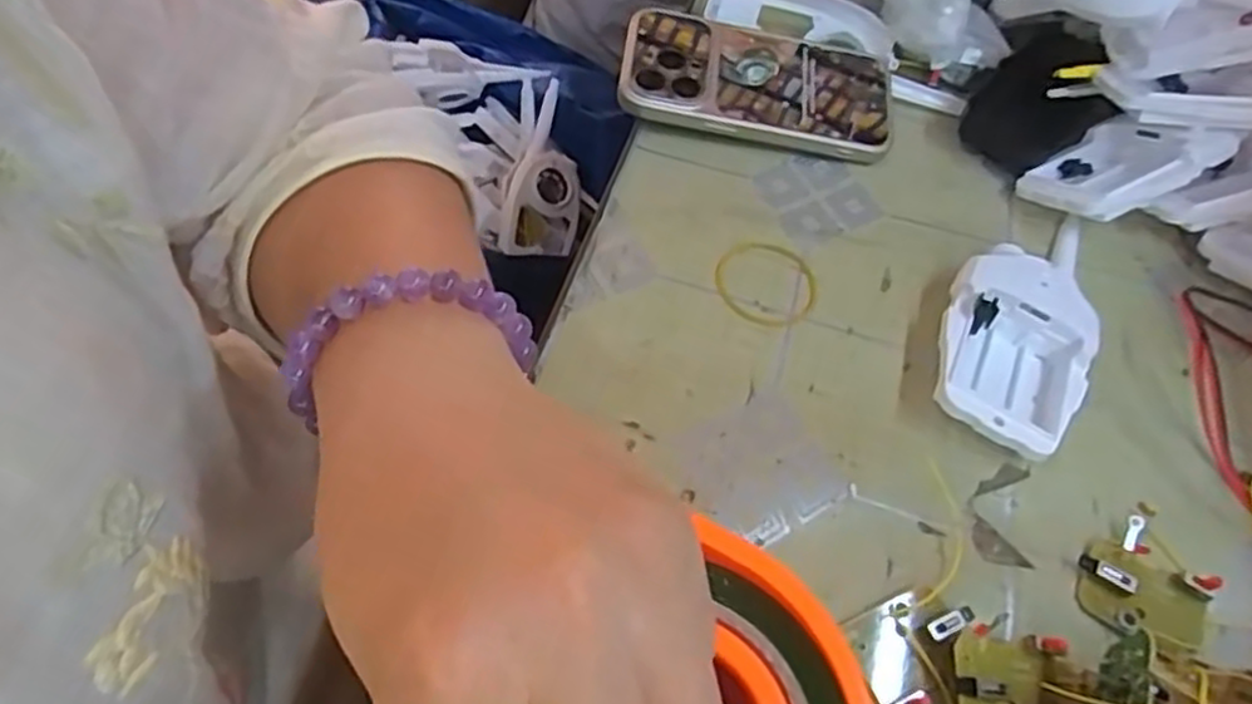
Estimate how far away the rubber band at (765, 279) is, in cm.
39.1
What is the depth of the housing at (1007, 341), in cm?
36.9
